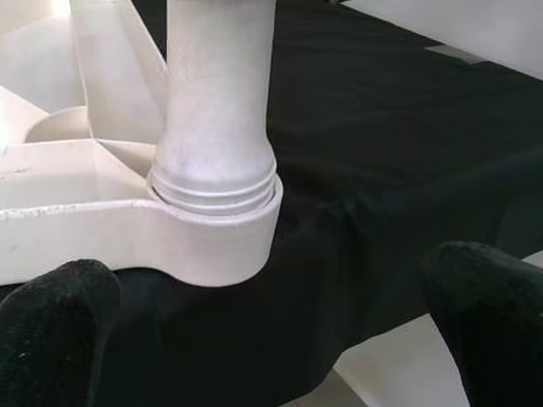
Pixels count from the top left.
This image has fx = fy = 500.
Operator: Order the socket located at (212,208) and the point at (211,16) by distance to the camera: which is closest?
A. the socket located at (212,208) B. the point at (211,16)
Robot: B
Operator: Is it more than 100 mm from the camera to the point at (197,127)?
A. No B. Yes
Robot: B
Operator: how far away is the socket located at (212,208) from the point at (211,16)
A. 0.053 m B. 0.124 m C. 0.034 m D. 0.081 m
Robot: D
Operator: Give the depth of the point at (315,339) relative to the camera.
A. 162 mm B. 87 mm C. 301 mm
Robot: C
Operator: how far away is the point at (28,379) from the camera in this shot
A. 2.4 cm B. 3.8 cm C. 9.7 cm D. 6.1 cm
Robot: D
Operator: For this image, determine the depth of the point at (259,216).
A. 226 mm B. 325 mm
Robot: A
